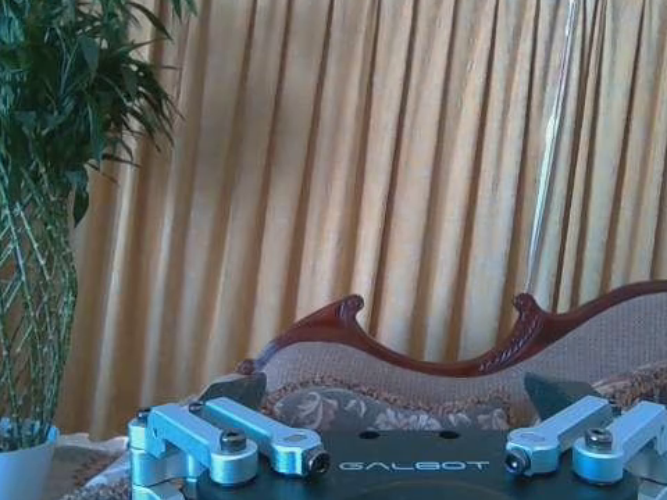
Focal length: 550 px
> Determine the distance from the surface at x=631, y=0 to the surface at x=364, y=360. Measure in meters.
1.92 m
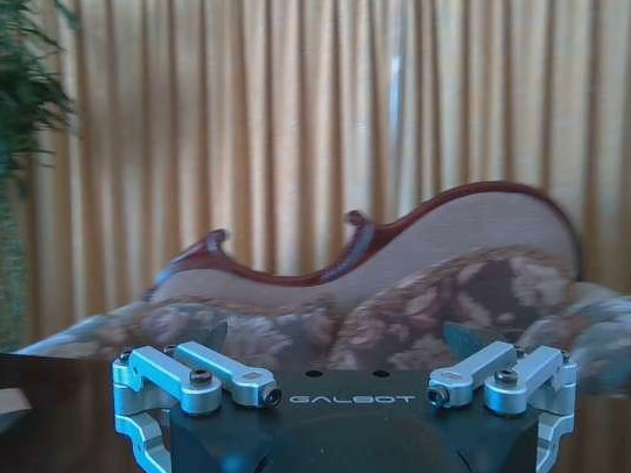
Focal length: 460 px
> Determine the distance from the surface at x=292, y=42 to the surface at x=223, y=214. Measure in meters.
0.96 m
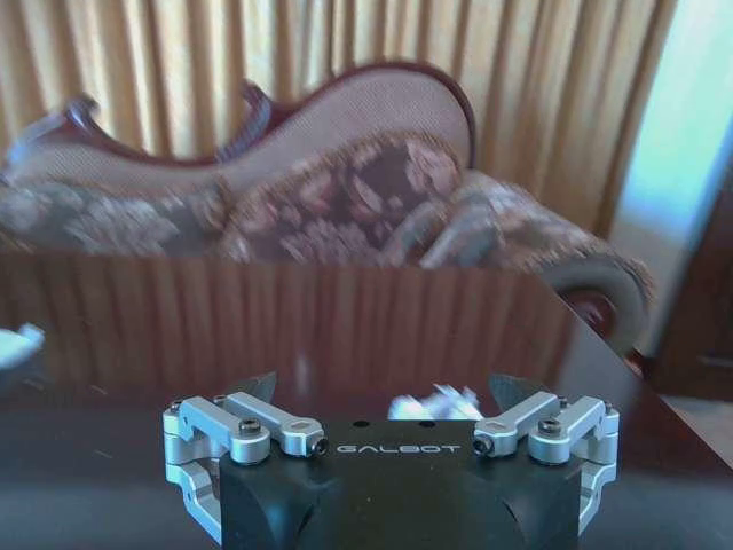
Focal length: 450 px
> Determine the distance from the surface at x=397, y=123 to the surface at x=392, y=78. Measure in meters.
0.16 m
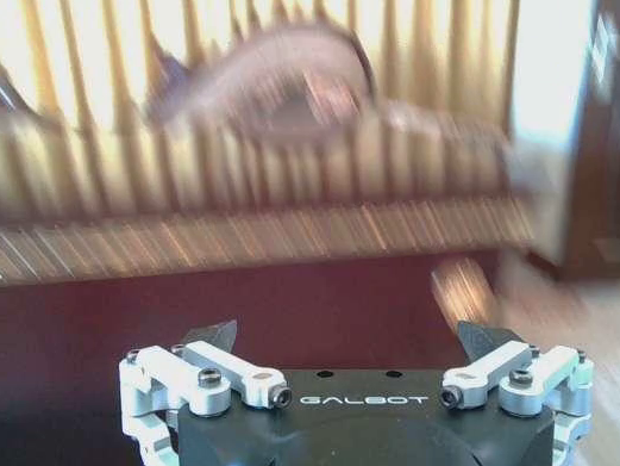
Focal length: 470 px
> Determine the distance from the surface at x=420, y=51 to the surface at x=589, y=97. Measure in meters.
0.90 m
